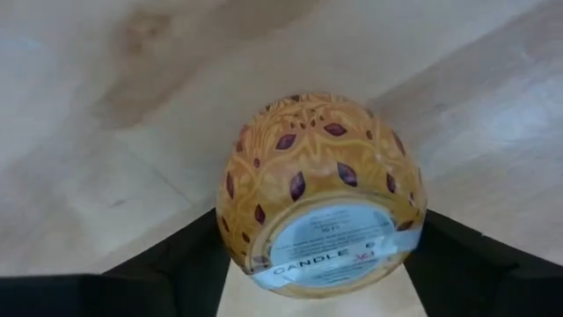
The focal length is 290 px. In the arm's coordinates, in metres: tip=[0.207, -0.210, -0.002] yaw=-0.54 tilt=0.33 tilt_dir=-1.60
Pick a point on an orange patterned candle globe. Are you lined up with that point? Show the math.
Orange patterned candle globe: at (321, 190)
Spot straight below the gripper: (310, 210)
Offset right in the picture ~ -0.006 m (measured in the arm's xy plane; from this camera angle, the point appears right of the landing spot)
Offset up in the picture ~ 0.036 m
Picture right, in the arm's axes = (cos(yaw), sin(yaw)) = (cos(-0.54), sin(-0.54)) = (0.858, -0.514)
Picture up, in the arm's axes = (-sin(yaw), cos(yaw)) = (0.514, 0.858)
Move = offset right * picture right + offset up * picture up = -0.006 * (0.858, -0.514) + 0.036 * (0.514, 0.858) = (0.013, 0.034) m
Goal = tip + move = (0.207, -0.210) + (0.013, 0.034) = (0.220, -0.176) m
Length of the move = sqrt(0.013**2 + 0.034**2) = 0.036 m
Lined up (within 0.02 m)? 0.036 >= 0.02, so no
